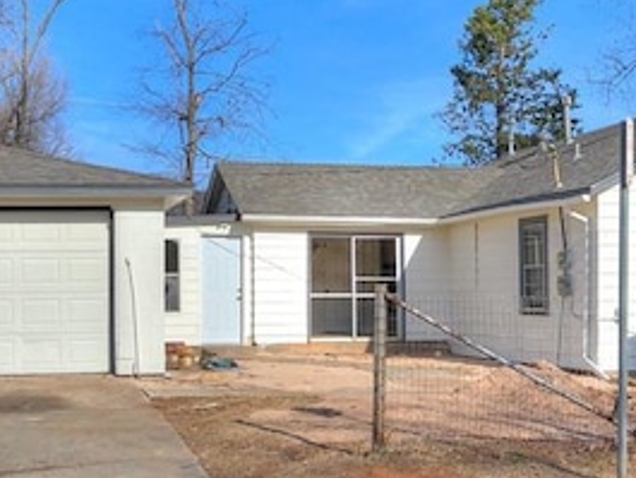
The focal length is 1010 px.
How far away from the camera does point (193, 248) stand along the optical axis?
18.8 metres

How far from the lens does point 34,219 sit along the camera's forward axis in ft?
46.6

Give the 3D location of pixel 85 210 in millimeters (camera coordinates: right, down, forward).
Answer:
(-3336, -411, 14356)

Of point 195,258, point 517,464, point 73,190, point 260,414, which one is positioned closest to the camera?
point 517,464

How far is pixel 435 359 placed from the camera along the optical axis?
18026mm

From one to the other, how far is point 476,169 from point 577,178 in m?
6.62

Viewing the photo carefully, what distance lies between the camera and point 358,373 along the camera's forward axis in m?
15.6

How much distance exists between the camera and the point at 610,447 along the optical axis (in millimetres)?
8806

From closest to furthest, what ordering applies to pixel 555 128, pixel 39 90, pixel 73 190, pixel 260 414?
pixel 260 414 → pixel 73 190 → pixel 39 90 → pixel 555 128

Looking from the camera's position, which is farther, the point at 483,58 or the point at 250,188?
the point at 483,58

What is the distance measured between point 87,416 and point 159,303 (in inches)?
157

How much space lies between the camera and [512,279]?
17.9 meters

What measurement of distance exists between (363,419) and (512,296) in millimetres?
7929

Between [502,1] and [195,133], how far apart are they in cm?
1575

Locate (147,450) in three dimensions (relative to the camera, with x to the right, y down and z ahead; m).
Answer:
(-1.50, 1.85, 8.78)

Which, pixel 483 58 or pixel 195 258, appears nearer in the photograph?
pixel 195 258

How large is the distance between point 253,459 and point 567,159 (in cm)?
1205

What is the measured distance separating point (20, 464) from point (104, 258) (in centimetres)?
642

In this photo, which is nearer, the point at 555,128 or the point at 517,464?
the point at 517,464

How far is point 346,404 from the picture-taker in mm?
11638

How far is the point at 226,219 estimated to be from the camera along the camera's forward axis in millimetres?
19306

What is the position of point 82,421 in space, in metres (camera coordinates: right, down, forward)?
(-2.40, 1.86, 10.18)

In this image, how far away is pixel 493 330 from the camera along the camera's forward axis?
1862 cm
